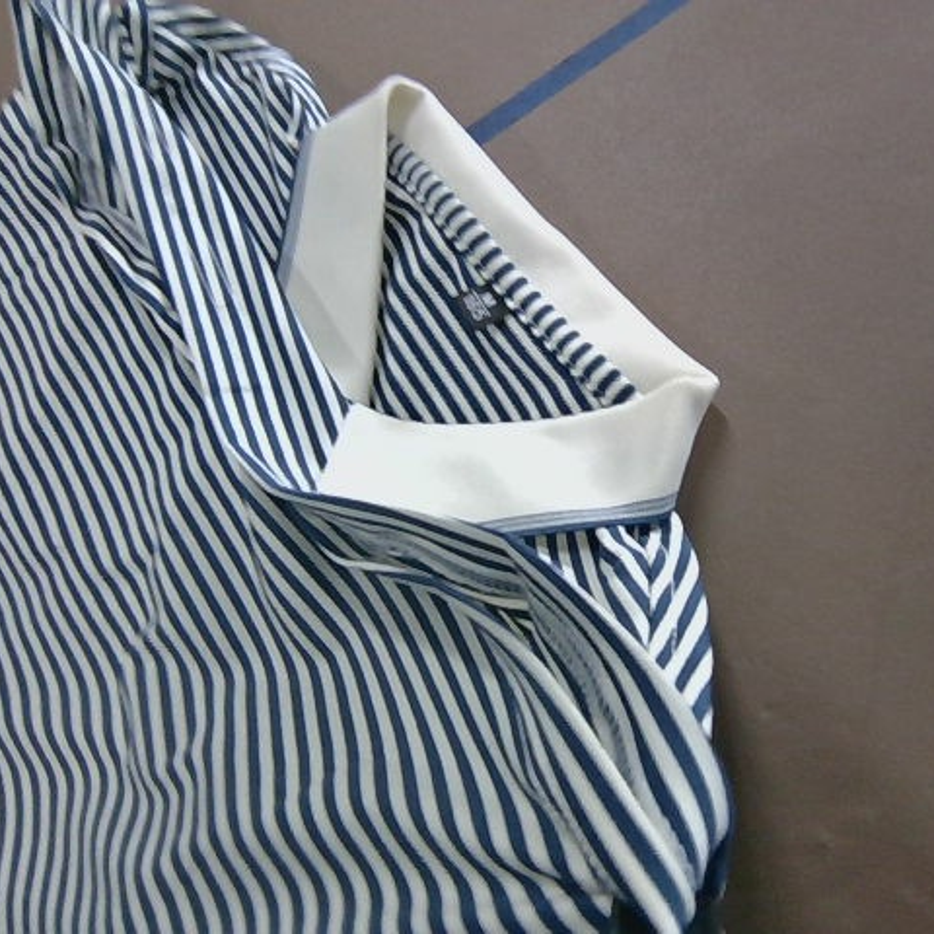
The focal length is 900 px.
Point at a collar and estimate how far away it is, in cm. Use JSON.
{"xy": [600, 466], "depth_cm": 26.7}
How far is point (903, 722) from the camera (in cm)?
24.1
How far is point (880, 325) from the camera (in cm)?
27.4
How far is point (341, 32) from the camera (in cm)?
35.3
